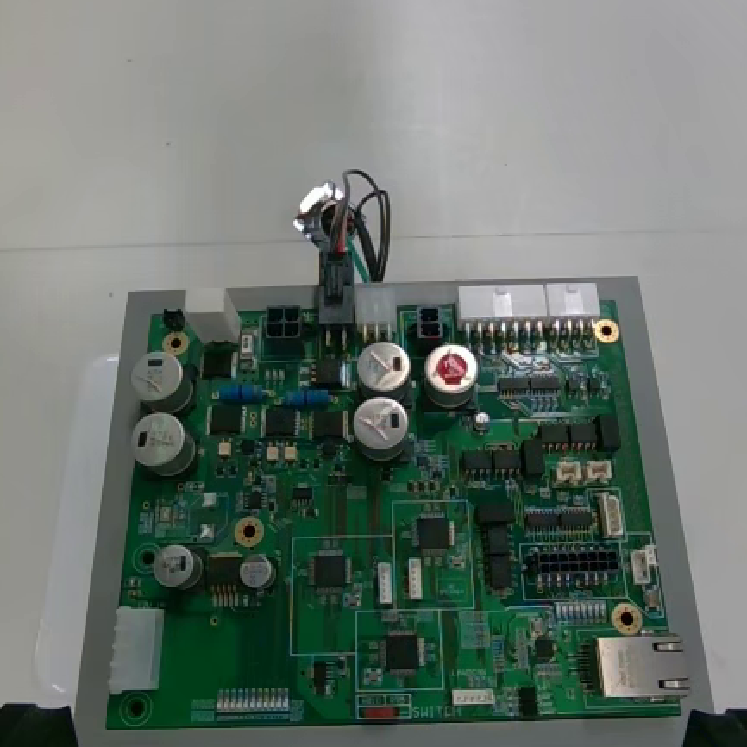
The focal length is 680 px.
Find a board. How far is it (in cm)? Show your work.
Pixel: (499, 583)
Edge pixels: (127, 519), (648, 509)
Apparent size = √((648 − 127)² + (519 − 509)²) = 521 px
True size ≈ 17.3 cm
Distance = focal length × true size / apparent size = 680 × 17.3 / 521 = 22.6 cm
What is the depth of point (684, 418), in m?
0.381
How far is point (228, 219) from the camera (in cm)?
44.2
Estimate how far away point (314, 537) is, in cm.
22.3
